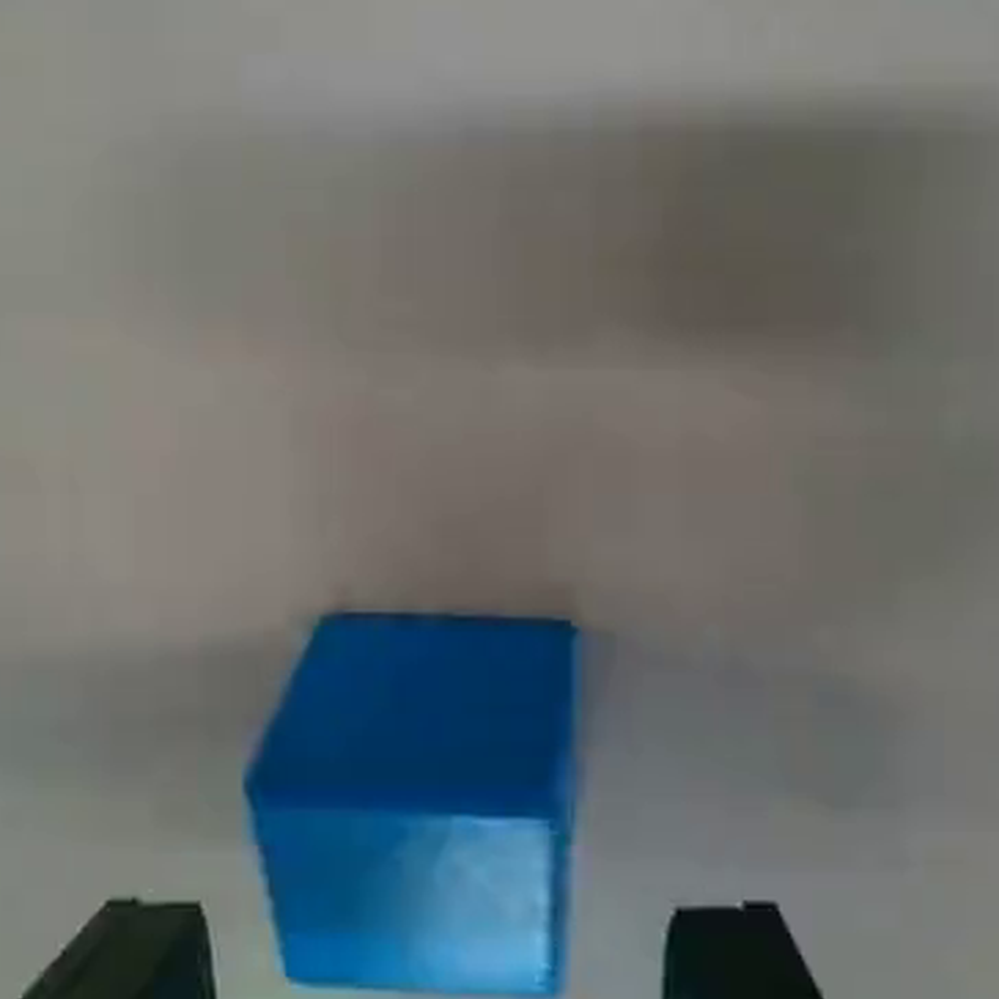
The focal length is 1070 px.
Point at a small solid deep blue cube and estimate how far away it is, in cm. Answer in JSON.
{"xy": [410, 775], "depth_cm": 16.1}
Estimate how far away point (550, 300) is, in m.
0.169
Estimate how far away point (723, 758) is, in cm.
21.5
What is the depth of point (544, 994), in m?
0.179
